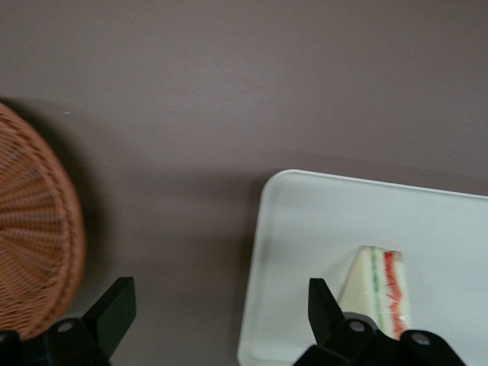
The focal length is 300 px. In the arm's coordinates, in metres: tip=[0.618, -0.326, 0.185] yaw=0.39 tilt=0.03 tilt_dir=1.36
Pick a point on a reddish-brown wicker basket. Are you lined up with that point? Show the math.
Reddish-brown wicker basket: at (38, 229)
Where the gripper would land: (232, 209)
Offset right in the image ~ -0.217 m
Offset up in the image ~ -0.017 m
Image right, in the arm's axes = (cos(yaw), sin(yaw)) = (cos(0.39), sin(0.39)) = (0.925, 0.380)
Image up, in the arm's axes = (-sin(yaw), cos(yaw)) = (-0.380, 0.925)
Move = offset right * image right + offset up * image up = -0.217 * (0.925, 0.380) + (-0.017) * (-0.380, 0.925) = (-0.194, -0.098) m
Target = tip + move = (0.618, -0.326) + (-0.194, -0.098) = (0.424, -0.424) m
Distance to move = sqrt((-0.194)**2 + (-0.098)**2) = 0.217 m
Lined up (within 0.02 m)? 0.217 >= 0.02, so no
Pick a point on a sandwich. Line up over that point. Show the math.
Sandwich: at (382, 286)
Where the gripper would land: (232, 209)
Offset right in the image ~ 0.164 m
Offset up in the image ~ -0.082 m
Image right, in the arm's axes = (cos(yaw), sin(yaw)) = (cos(0.39), sin(0.39)) = (0.925, 0.380)
Image up, in the arm's axes = (-sin(yaw), cos(yaw)) = (-0.380, 0.925)
Move = offset right * image right + offset up * image up = 0.164 * (0.925, 0.380) + (-0.082) * (-0.380, 0.925) = (0.183, -0.014) m
Target = tip + move = (0.618, -0.326) + (0.183, -0.014) = (0.801, -0.340) m
Distance to move = sqrt(0.183**2 + (-0.014)**2) = 0.184 m
Already lined up (within 0.02 m)? 0.184 >= 0.02, so no
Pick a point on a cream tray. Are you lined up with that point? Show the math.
Cream tray: at (305, 229)
Where the gripper would land: (232, 209)
Offset right in the image ~ 0.085 m
Offset up in the image ~ -0.024 m
Image right, in the arm's axes = (cos(yaw), sin(yaw)) = (cos(0.39), sin(0.39)) = (0.925, 0.380)
Image up, in the arm's axes = (-sin(yaw), cos(yaw)) = (-0.380, 0.925)
Move = offset right * image right + offset up * image up = 0.085 * (0.925, 0.380) + (-0.024) * (-0.380, 0.925) = (0.088, 0.010) m
Target = tip + move = (0.618, -0.326) + (0.088, 0.010) = (0.706, -0.316) m
Distance to move = sqrt(0.088**2 + 0.010**2) = 0.089 m
Lined up (within 0.02 m)? 0.089 >= 0.02, so no
